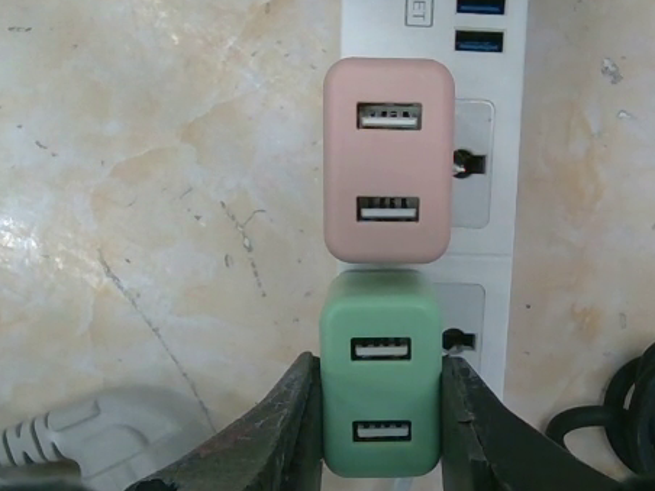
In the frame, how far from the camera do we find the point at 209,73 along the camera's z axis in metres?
0.194

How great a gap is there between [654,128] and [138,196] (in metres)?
0.169

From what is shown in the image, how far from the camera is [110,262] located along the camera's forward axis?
0.655 feet

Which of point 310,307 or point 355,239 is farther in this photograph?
point 310,307

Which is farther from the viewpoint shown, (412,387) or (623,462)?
(623,462)

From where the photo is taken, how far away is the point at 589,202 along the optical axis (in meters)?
0.205

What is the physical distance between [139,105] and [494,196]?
0.350ft

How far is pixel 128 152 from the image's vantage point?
0.196 meters

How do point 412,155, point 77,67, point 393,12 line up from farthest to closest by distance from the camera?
point 77,67
point 393,12
point 412,155

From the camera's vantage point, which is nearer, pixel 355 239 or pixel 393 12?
pixel 355 239

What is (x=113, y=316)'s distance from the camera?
0.202m

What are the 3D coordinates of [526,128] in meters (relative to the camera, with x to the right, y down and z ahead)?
(0.065, -0.038, 0.201)

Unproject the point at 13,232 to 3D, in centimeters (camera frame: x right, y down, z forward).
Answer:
(-9.1, -0.3, 19.7)

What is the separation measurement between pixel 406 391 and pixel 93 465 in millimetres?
100

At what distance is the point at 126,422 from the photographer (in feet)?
0.592

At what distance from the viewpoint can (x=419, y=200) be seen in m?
0.124

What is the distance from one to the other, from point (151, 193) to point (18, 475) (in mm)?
89

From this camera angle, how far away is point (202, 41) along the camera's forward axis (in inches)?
7.60

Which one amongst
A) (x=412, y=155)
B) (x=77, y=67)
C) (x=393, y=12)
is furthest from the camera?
(x=77, y=67)

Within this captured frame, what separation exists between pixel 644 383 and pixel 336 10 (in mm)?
150

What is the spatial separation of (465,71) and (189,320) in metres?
0.113

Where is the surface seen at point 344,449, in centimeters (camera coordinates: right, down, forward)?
(0.4, 4.3, 13.0)

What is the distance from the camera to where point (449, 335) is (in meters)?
0.173
